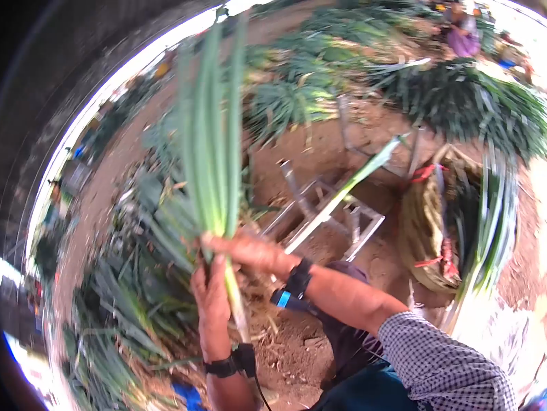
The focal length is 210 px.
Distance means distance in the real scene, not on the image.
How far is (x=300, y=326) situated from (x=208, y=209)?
0.703 meters

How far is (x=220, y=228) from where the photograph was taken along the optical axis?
1.175 ft

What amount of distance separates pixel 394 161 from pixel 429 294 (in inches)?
27.62

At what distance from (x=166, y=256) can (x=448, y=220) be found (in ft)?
4.111

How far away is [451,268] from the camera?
54.4 centimetres

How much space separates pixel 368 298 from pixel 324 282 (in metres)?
0.082

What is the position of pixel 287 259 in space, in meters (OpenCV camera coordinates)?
(0.023, 0.094, 0.357)

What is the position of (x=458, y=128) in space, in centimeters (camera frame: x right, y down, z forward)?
(111.9, -50.3, 86.1)

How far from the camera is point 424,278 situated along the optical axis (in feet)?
2.102

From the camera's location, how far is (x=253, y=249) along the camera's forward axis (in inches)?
13.82

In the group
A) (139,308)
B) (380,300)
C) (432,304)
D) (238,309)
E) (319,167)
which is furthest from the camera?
(319,167)

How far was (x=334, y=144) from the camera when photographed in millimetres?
1143

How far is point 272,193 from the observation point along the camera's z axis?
1.185 metres

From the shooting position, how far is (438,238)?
582 millimetres

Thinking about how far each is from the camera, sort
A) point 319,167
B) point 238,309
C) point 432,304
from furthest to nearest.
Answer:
point 319,167
point 432,304
point 238,309

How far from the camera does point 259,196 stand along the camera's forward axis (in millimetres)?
1202

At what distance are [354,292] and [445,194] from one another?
649 millimetres

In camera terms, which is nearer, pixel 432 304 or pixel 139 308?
pixel 432 304

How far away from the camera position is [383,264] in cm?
80.8

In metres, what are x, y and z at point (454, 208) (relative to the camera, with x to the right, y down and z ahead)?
(0.691, 0.004, 0.590)

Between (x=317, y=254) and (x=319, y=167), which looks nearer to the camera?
(x=317, y=254)

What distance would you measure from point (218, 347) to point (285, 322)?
0.591 m

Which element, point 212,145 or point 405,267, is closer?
point 212,145
